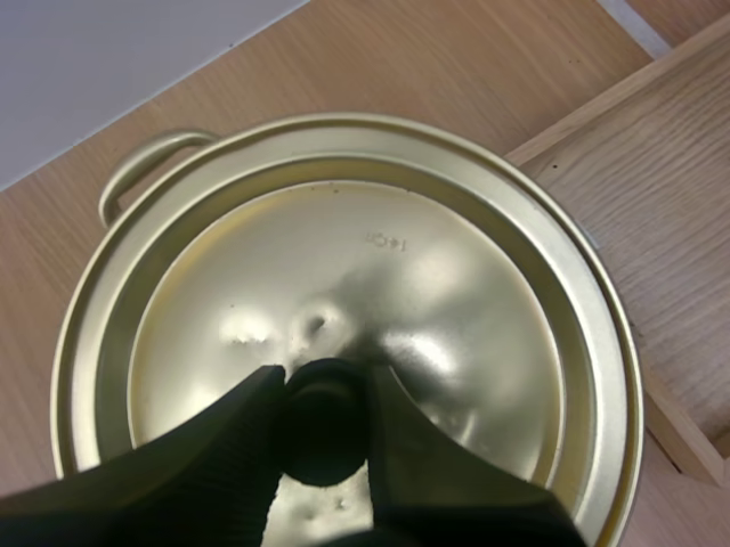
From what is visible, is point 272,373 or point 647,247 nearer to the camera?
point 272,373

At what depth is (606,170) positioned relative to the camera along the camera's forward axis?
0.215 meters

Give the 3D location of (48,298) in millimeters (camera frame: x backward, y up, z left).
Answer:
(-230, -13, 170)

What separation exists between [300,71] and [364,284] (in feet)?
0.538

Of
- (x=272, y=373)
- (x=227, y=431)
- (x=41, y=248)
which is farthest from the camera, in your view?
(x=41, y=248)

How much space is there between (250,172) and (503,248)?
81mm

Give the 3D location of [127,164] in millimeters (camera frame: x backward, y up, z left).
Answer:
(-140, 34, 78)

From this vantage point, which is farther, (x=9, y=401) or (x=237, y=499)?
(x=9, y=401)

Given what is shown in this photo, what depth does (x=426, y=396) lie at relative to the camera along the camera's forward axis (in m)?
0.136

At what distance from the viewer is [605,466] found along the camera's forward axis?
124mm

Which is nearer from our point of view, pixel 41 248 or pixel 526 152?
pixel 526 152

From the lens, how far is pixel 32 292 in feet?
0.757

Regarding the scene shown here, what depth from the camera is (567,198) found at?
213mm

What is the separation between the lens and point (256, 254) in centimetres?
14.1

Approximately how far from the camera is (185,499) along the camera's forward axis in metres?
0.067

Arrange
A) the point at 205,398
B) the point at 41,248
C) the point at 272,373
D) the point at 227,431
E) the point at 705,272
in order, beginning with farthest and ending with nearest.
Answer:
the point at 41,248 > the point at 705,272 > the point at 205,398 > the point at 272,373 > the point at 227,431

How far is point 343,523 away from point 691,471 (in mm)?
154

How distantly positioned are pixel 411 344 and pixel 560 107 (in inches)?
6.69

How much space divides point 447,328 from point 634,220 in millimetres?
132

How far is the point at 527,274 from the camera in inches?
5.32

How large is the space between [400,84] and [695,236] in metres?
0.165

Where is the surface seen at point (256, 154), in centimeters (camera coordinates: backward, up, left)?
(-13.6, 3.6, 3.6)

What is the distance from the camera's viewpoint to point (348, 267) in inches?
5.46
